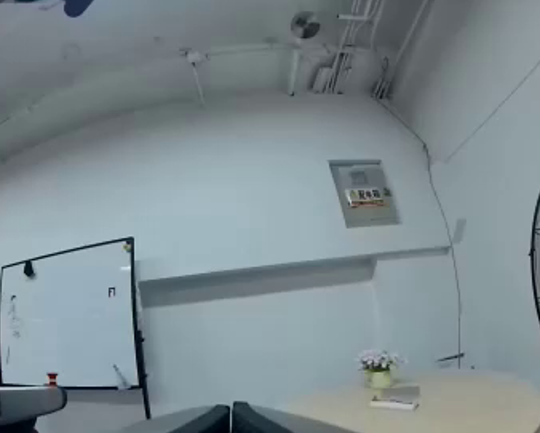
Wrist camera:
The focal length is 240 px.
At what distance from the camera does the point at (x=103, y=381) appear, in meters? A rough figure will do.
around 0.9 m
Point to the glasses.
I'd need a view that shows the glasses, and this one doesn't.
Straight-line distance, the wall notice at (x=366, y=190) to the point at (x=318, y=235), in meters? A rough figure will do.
around 0.6 m
